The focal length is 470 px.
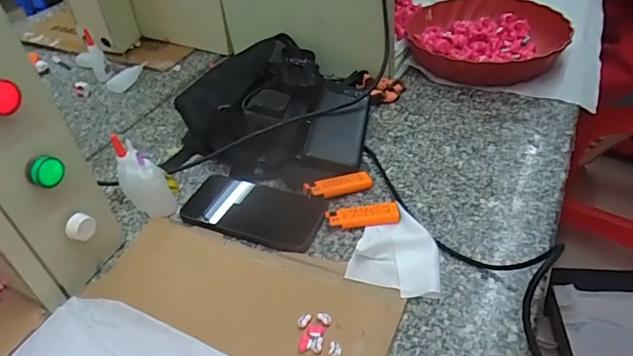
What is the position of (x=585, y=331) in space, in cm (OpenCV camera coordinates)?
(67.7, 38.7, 118.1)

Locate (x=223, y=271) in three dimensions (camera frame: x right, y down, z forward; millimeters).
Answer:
(-97, 97, 491)

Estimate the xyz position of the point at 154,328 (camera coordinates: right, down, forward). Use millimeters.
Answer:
(-146, 136, 424)

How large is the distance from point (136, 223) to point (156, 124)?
0.712ft

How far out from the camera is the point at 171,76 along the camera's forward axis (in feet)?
2.79

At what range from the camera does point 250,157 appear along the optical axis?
0.61 meters

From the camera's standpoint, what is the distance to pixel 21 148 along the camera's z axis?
40.0cm

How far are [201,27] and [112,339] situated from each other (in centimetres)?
64.6

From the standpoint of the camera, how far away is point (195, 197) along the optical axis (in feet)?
1.91

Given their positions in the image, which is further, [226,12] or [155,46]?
[155,46]

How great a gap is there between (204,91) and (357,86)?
8.94 inches

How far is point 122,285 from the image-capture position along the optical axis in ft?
1.61

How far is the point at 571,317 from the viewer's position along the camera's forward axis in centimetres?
120.1

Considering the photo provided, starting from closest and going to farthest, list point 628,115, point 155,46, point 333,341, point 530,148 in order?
point 333,341
point 530,148
point 155,46
point 628,115

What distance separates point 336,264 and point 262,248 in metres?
0.09

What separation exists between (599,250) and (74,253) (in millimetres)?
1242

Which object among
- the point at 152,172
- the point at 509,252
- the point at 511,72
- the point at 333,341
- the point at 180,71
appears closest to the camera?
the point at 333,341

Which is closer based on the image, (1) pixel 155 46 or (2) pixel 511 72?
(2) pixel 511 72

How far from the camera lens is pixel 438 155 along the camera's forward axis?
603 mm

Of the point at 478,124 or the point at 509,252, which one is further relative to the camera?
the point at 478,124

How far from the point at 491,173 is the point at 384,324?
24.7cm

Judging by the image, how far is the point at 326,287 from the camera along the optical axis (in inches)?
18.22

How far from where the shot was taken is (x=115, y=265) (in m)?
0.51
